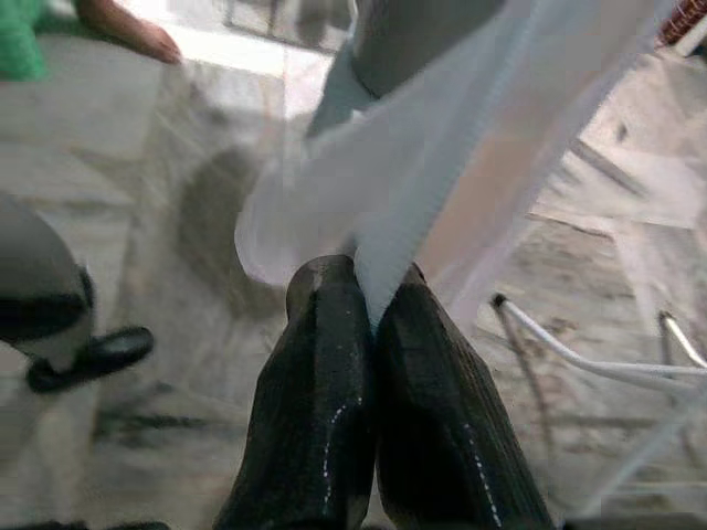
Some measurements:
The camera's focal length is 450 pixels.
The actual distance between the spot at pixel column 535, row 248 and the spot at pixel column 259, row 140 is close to 72.5 cm.
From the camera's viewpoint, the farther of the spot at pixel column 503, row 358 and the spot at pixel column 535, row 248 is the spot at pixel column 535, row 248.
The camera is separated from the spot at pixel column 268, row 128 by 108.0 cm.
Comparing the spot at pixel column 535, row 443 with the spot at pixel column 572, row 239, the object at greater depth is the spot at pixel column 572, row 239.
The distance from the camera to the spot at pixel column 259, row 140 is 105.7 cm.
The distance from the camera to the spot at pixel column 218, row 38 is 118.8 cm.
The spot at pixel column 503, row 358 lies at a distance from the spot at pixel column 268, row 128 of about 75.1 cm.
